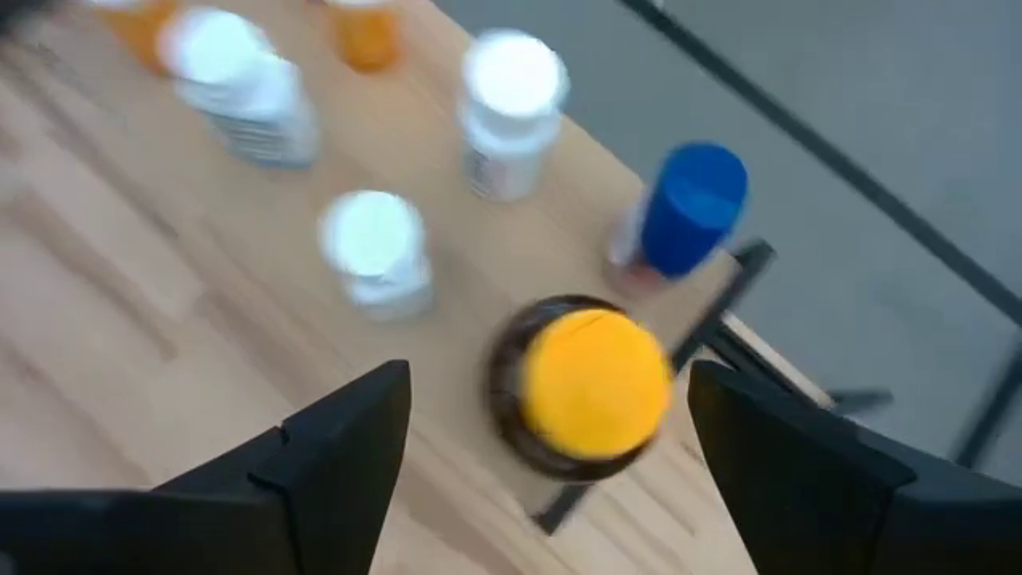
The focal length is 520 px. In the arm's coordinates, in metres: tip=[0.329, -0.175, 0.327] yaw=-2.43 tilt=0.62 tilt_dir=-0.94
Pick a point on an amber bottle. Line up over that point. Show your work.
Amber bottle: pixel (590, 384)
Spot straight below the gripper: (531, 393)
Offset right in the picture ~ 0.018 m
Offset up in the picture ~ 0.003 m
Picture right, in the arm's axes = (cos(yaw), sin(yaw)) = (cos(-2.43), sin(-2.43)) = (-0.757, -0.653)
Picture up, in the arm's axes = (-sin(yaw), cos(yaw)) = (0.653, -0.757)
Move = offset right * picture right + offset up * picture up = 0.018 * (-0.757, -0.653) + 0.003 * (0.653, -0.757) = (-0.012, -0.014) m
Target = tip + move = (0.329, -0.175) + (-0.012, -0.014) = (0.317, -0.189) m
Length of the move = sqrt((-0.012)**2 + (-0.014)**2) = 0.018 m
Lined up before the move (within 0.02 m)? 0.018 < 0.02, so yes
